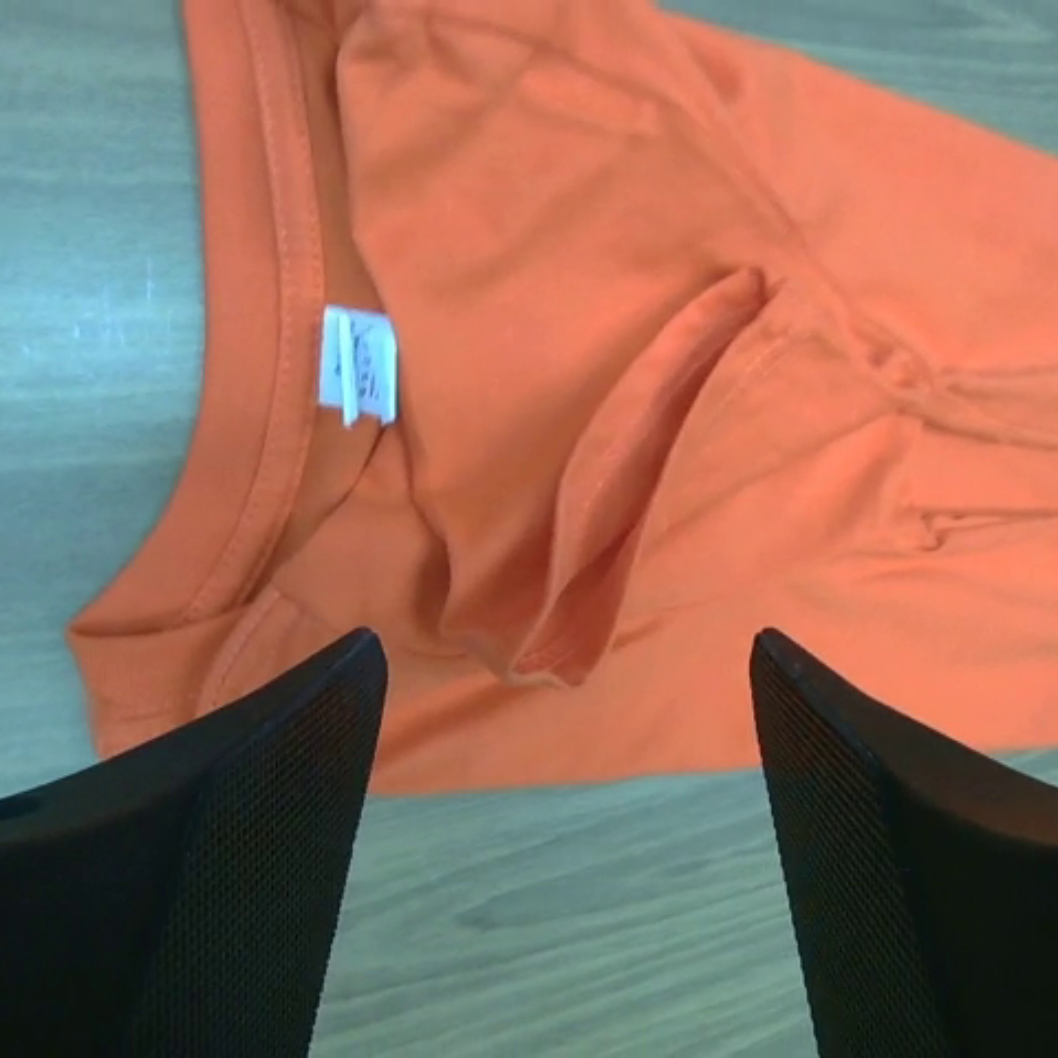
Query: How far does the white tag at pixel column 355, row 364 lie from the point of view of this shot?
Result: Somewhere near 22.3 centimetres.
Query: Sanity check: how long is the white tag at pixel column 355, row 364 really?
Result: close to 2.8 centimetres
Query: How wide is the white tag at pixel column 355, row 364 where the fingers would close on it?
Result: About 2.0 centimetres across.
